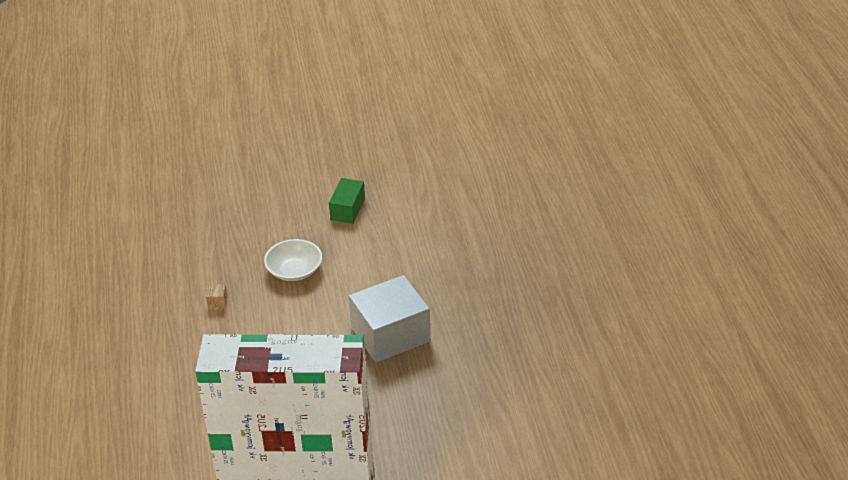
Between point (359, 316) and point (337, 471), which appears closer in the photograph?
point (337, 471)

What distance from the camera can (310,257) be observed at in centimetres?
203.3

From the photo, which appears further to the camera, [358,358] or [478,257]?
[478,257]

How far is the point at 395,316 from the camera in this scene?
185.3cm

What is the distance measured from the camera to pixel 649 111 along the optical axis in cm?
230.3

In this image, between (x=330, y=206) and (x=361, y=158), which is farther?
(x=361, y=158)

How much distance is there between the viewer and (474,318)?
6.358 feet

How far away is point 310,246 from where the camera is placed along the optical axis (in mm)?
2034

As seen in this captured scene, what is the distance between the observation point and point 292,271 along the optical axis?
6.618ft

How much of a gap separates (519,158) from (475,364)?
0.468 meters

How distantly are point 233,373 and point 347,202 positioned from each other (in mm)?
674

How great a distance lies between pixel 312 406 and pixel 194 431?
370mm

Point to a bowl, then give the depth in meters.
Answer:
[293, 259], 2.037 meters

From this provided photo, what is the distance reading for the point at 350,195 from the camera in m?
2.098

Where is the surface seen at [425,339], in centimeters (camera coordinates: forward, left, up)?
(189.7, -0.2, -14.0)

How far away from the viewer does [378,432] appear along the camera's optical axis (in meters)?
1.783

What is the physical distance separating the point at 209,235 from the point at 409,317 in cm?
40.7

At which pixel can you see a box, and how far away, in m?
(390, 318), 1.850 m

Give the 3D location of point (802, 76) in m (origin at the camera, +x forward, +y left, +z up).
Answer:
(2.369, -0.663, 0.286)
